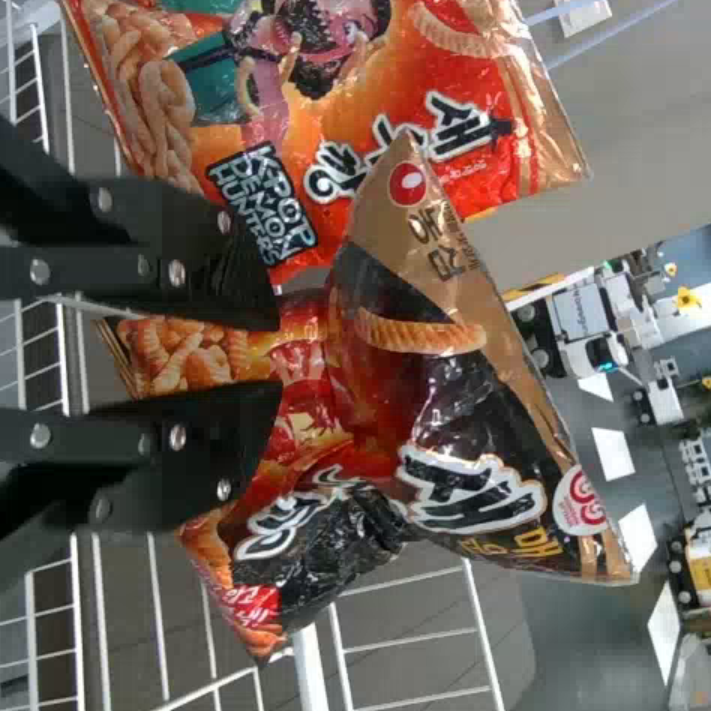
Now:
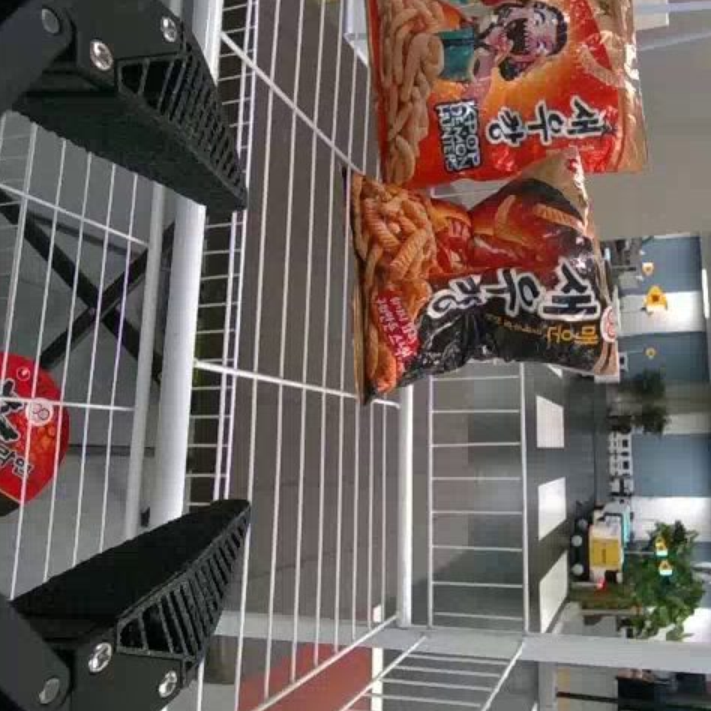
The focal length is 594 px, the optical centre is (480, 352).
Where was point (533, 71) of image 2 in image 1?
[353, 72]
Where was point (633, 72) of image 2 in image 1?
[518, 29]
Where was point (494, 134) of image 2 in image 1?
[320, 188]
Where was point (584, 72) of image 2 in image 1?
[434, 50]
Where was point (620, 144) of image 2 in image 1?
[527, 147]
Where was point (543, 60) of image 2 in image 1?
[364, 51]
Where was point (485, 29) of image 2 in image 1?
[242, 24]
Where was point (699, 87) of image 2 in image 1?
[664, 67]
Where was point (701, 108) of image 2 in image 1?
[672, 88]
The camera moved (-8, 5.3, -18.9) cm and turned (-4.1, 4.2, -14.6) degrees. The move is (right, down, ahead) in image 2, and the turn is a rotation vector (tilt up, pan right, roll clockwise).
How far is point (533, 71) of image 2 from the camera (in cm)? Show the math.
Same point in image 1: (353, 72)
Lens distortion: small
With the camera's turn undone = (353, 72) rotated by (4.1, -4.2, 14.6) degrees = (386, -16)
Parallax in x = 386 − 533 = -147 px
Pixels from centre = 386 − 480 = -94 px
Depth = (focal length × move right − pixels from centre × move ahead) ÷ parallax = (594 × (-8) − (-94) × (-18.9)) ÷ (-147) = (-4752 − 1776.6) ÷ (-147) = -6528.6 ÷ (-147) = 44.4 cm
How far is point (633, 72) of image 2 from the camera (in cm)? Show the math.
Same point in image 1: (518, 29)
Lens distortion: small
With the camera's turn undone = (518, 29) rotated by (4.1, -4.2, 14.6) degrees = (564, -10)
Parallax in y = -10 − 72 = -82 px
Pixels from centre = -10 − 352 = -362 px
Depth = (focal length × move down − pixels from centre × move ahead) ÷ parallax = (594 × 5.3 − (-362) × (-18.9)) ÷ (-82) = (3148.2 − 6841.8) ÷ (-82) = -3693.6 ÷ (-82) = 45.0 cm
